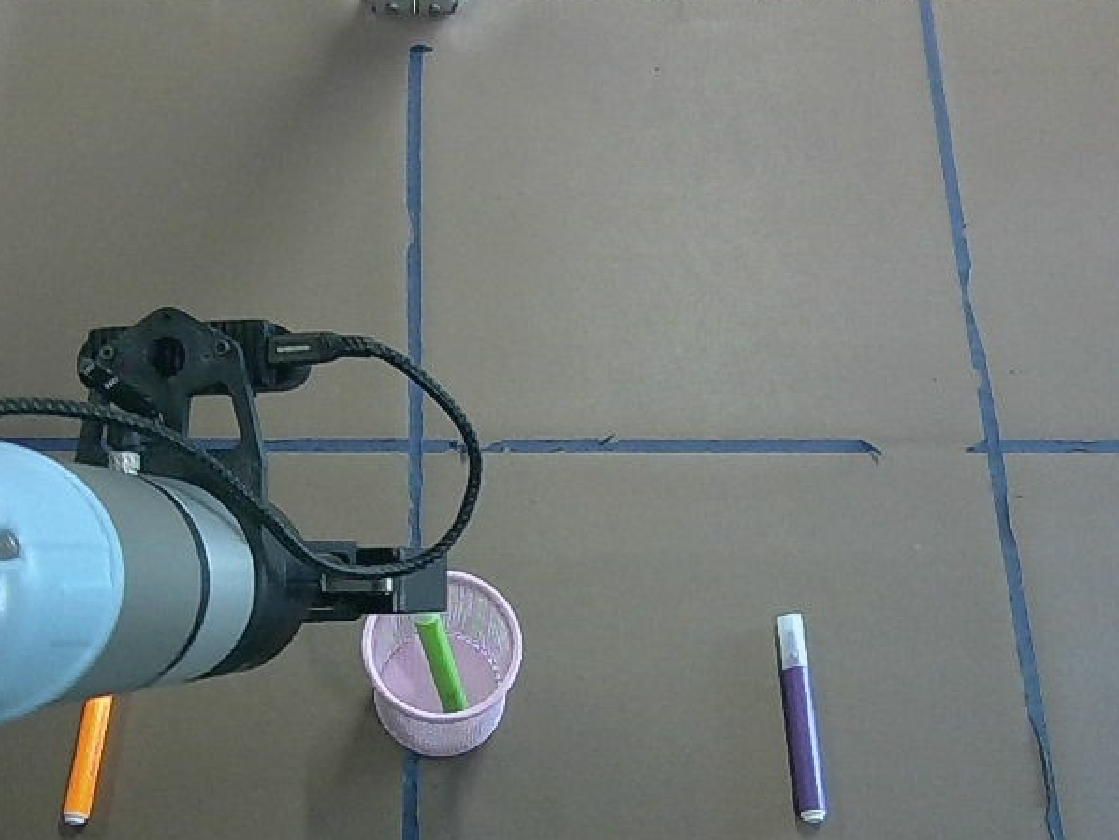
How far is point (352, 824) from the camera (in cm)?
80.7
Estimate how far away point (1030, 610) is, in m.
0.857
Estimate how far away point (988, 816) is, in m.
0.811
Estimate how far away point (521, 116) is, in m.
0.994
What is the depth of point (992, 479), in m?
0.892
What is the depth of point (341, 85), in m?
1.006
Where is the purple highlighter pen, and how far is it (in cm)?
(803, 730), 81.7 cm
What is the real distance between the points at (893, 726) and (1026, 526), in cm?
17.9
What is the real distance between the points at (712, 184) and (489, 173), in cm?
16.6
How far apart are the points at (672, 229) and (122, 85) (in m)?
0.436
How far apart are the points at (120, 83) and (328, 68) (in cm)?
16.0
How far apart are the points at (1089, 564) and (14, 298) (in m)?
0.762
